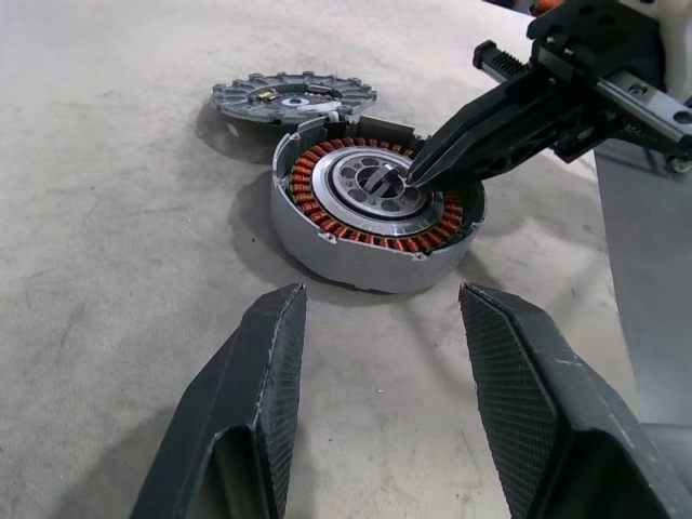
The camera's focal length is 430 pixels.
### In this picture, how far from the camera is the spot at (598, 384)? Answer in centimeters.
6.4 centimeters, roughly.

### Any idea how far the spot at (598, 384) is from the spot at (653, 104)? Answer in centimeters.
approx 13.2 centimeters

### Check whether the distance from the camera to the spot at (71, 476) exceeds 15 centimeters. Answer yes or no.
no

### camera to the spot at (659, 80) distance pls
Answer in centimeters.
The spot at (659, 80) sits about 16.7 centimeters away.

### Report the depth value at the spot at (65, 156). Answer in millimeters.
About 197 millimeters from the camera.

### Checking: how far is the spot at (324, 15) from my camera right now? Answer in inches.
About 14.4 inches from the camera.

